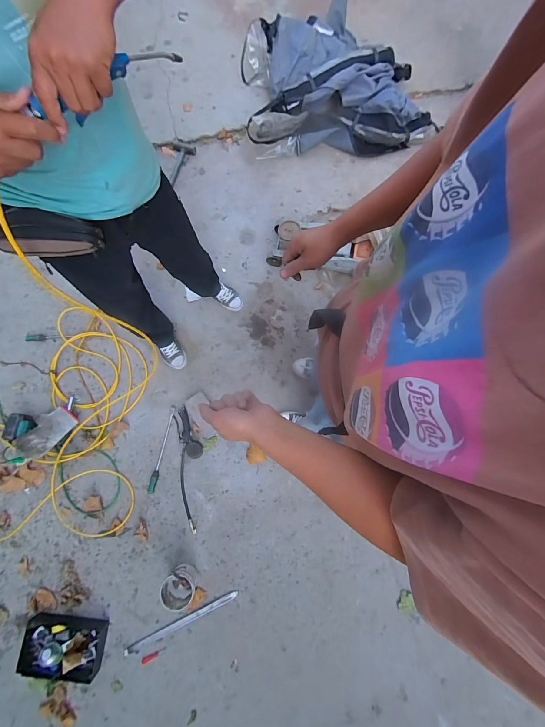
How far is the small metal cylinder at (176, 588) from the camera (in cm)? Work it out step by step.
Edge pixels: (180, 564), (180, 612)
Physical size ~ 18.1 cm
Size in pixels = 612 - 564 = 48 px
Focal length ~ 300 px
Depth = focal length * physical size / size in pixels = 300 * 18.1 / 48 = 113.1 cm
